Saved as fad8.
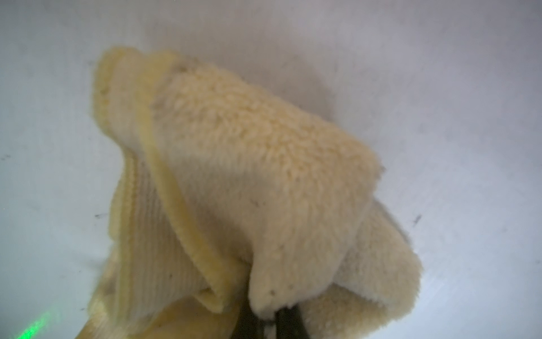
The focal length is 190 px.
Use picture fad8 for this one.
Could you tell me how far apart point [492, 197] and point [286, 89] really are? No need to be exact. about 92 millimeters
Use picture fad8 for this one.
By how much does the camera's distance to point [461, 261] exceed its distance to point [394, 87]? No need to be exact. about 26 millimeters
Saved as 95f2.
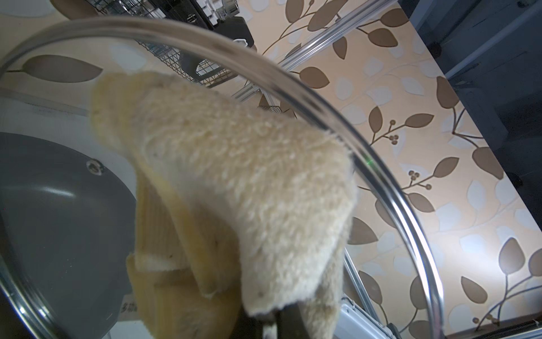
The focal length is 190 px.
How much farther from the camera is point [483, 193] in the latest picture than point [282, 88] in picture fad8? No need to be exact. 514 millimeters
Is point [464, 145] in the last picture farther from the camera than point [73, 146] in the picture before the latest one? yes
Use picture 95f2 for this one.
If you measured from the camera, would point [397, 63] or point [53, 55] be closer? point [53, 55]
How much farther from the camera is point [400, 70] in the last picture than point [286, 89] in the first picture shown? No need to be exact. 580 millimeters
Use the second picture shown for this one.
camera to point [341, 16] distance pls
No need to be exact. about 650 millimeters
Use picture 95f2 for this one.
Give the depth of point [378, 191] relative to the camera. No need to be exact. about 93 millimeters
